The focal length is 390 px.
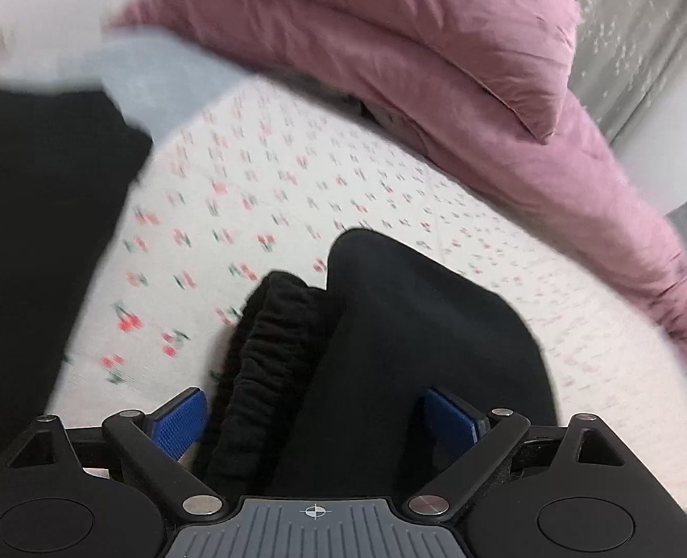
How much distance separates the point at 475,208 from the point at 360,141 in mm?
196

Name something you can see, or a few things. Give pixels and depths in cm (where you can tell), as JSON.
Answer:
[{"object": "cherry-print sheet", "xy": [264, 190], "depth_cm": 31.5}, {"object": "black pants", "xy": [400, 355]}, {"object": "gathered elastic waistband", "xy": [264, 355], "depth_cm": 14.6}]

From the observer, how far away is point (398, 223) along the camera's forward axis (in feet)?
1.30

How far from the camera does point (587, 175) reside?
2.018ft

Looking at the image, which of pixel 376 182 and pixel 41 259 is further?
pixel 376 182

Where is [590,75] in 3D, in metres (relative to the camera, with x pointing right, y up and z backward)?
(1.567, 1.291, -1.813)

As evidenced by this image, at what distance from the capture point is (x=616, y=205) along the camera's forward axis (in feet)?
2.09

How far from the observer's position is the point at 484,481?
0.211 feet

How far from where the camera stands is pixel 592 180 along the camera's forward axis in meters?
0.62

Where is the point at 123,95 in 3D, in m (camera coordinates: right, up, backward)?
(-0.210, 0.184, -0.304)

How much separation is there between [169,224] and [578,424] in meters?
0.24

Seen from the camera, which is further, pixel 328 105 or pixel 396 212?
pixel 328 105

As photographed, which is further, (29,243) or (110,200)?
(110,200)

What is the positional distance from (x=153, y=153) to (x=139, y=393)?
0.672ft

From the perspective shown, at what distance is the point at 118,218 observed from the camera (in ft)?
0.64

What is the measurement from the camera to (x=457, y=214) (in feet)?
1.63

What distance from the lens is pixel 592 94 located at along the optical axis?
6.202ft

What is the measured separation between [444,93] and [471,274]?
11.35 inches
